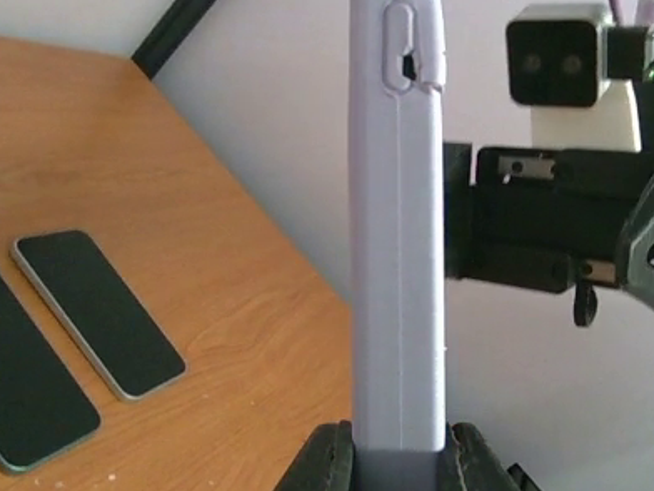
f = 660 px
I want to know how far the spot at pixel (337, 9) is from the camera.
80.9 cm
Could you estimate how far the spot at pixel (27, 191) is from the camera?
54.4 cm
what depth is the spot at pixel (5, 415) at
38.9 cm
What distance separates the spot at pixel (539, 134) from the camera?
30.5 cm
What is the depth value of the spot at pixel (387, 391)?
8.1 cm
quick q: the spot at pixel (107, 227) under 30 cm from the cam?
no
How far apart are the spot at pixel (5, 415) and the spot at pixel (107, 227) in real space, point to point?
22.4 cm
Please report the distance between the lens and the spot at pixel (589, 253).
28.7 cm
